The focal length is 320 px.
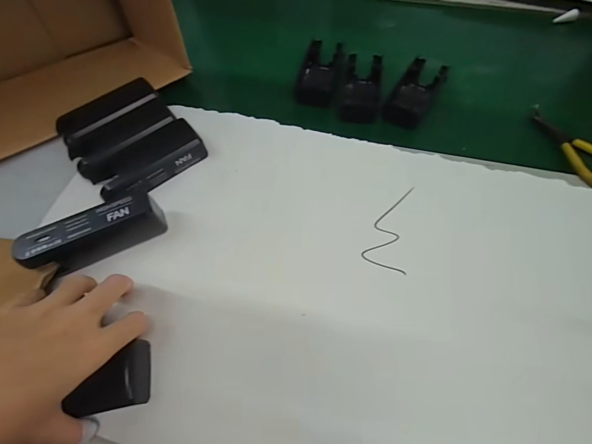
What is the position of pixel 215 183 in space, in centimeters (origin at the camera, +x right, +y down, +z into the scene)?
(-8.2, -3.9, 32.2)

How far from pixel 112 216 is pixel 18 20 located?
33.8 cm

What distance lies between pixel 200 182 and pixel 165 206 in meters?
0.041

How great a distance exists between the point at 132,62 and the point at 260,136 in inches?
8.23

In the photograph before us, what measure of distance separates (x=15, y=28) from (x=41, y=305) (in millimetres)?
398

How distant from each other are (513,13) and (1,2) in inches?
26.70

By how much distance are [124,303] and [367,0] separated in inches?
21.67

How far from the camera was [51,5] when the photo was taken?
0.391 m

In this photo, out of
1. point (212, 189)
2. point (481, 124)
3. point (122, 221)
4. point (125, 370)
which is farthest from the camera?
point (481, 124)

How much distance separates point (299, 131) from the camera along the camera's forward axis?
336 millimetres

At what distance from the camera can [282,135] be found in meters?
0.336

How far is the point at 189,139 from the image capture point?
0.313 m

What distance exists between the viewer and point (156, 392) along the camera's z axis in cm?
23.6

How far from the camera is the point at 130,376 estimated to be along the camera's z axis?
220mm

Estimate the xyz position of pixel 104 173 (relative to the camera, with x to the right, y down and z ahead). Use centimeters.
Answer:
(-18.4, -4.6, 30.6)

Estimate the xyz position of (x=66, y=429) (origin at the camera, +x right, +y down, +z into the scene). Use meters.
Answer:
(-0.138, 0.125, 0.191)

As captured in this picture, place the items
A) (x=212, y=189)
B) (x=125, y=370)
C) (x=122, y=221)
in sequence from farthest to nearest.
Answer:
(x=212, y=189)
(x=122, y=221)
(x=125, y=370)

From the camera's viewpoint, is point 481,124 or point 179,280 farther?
point 481,124

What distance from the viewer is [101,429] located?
0.227 metres

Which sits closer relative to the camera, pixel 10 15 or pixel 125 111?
pixel 125 111

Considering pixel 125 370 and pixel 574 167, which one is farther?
pixel 574 167

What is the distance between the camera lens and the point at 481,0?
0.482 meters

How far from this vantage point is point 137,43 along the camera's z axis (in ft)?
1.376
